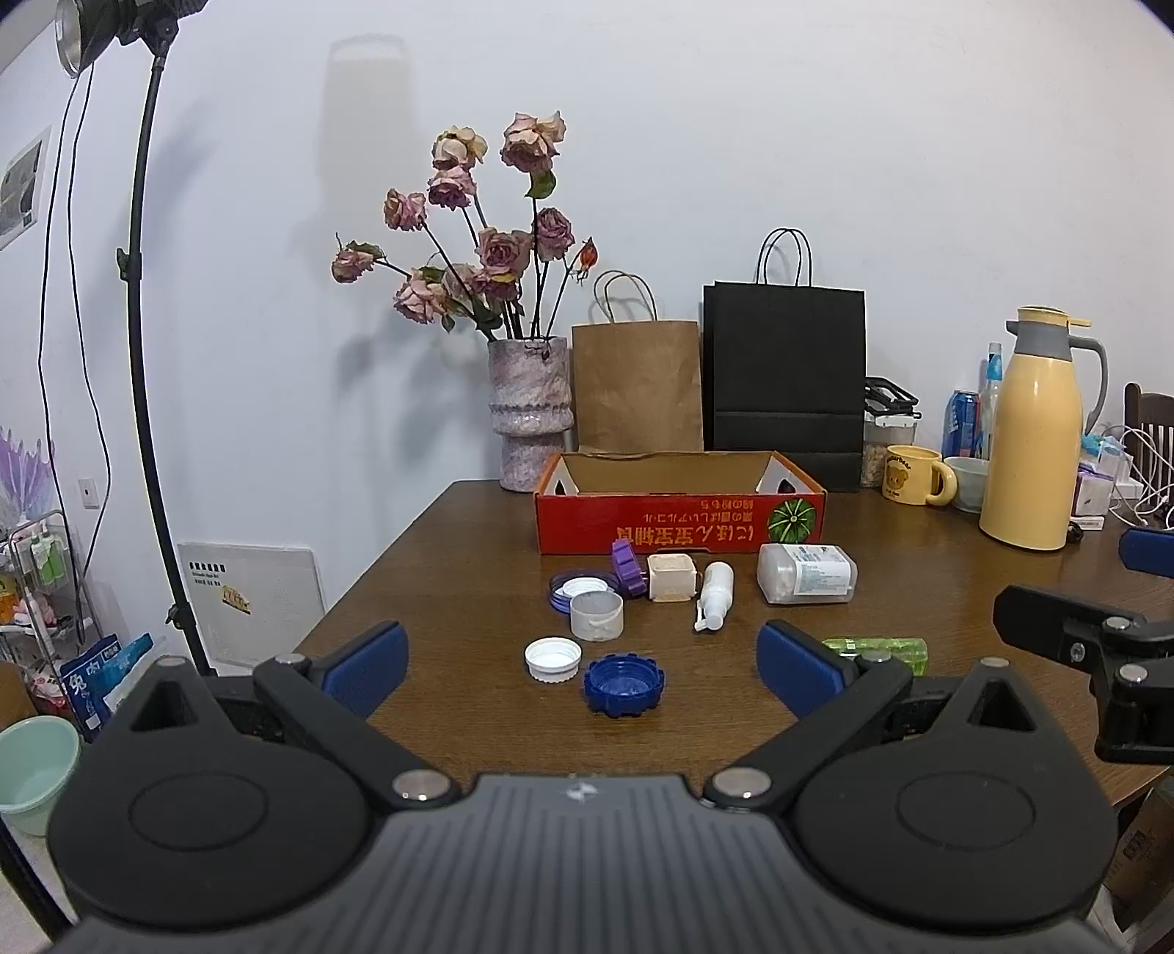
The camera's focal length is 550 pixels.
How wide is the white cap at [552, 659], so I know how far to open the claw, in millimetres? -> 41 millimetres.
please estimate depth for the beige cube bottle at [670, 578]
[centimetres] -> 50 centimetres.
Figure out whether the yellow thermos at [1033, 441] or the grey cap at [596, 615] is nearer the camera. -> The grey cap.
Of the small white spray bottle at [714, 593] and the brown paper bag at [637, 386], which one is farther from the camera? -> The brown paper bag.
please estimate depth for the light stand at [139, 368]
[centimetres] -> 62 centimetres.
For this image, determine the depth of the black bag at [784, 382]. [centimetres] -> 80 centimetres.
